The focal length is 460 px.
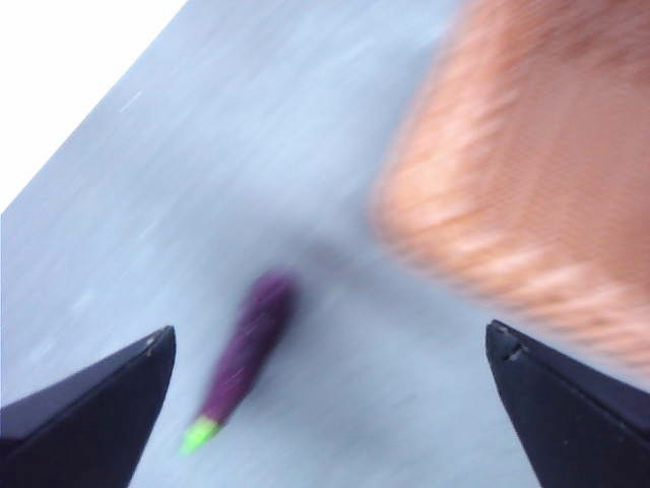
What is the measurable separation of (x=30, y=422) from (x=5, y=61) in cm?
57.1

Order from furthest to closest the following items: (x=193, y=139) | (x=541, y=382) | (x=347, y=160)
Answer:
1. (x=193, y=139)
2. (x=347, y=160)
3. (x=541, y=382)

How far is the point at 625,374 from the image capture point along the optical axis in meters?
0.330

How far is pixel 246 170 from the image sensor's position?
1.645 ft

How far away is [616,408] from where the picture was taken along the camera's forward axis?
0.275 feet

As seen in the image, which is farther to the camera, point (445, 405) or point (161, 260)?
point (161, 260)

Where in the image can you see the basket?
(528, 173)

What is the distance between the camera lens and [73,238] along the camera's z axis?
0.537 m

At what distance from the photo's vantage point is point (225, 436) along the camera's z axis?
40.0 cm

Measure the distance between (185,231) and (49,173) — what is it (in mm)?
234

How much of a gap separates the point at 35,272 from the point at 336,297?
36.7cm

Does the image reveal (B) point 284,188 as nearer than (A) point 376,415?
No

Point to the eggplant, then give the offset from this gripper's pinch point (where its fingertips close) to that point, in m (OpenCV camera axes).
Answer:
(247, 356), offset (-0.072, 0.067, 0.257)

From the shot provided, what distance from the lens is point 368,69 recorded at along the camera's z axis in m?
0.500

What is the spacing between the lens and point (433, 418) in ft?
1.170

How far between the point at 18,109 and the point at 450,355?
0.549 meters

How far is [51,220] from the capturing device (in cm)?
55.7

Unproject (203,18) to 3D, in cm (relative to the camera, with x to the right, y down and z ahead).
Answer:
(-17.1, -29.9, 61.3)

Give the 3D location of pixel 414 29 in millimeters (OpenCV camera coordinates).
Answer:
(89, -232, 500)
